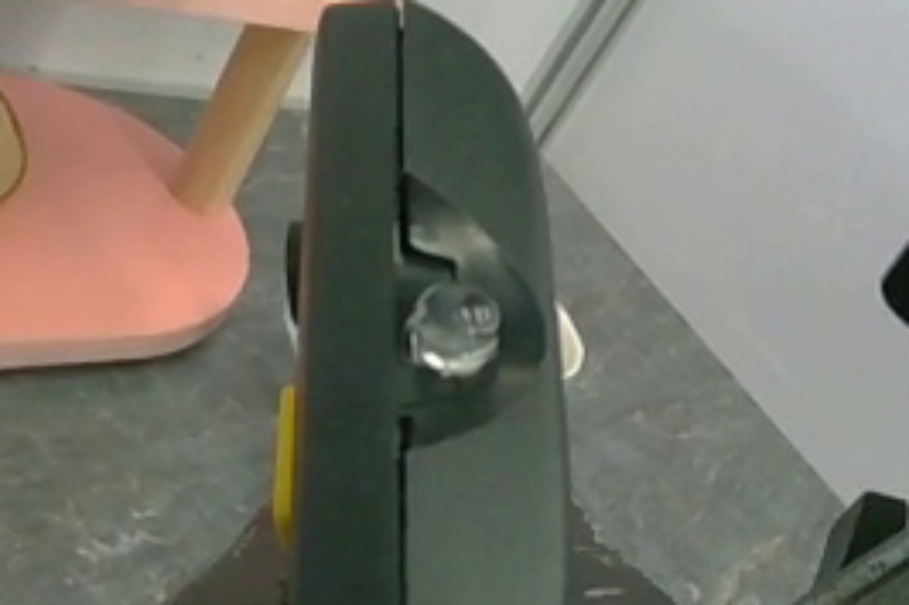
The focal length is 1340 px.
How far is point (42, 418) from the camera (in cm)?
53.1
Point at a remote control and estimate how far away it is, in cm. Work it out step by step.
Location: (425, 480)
Edge pixels: (293, 548), (570, 556)
Size in pixels = √((570 − 293)² + (556 − 548)²) = 277 px
Actual size ≈ 1.7 cm
Distance from the camera = focal length × actual size ÷ size in pixels = 1340 × 1.7 ÷ 277 = 8.2 cm
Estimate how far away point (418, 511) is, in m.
0.079
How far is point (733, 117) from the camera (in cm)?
90.7
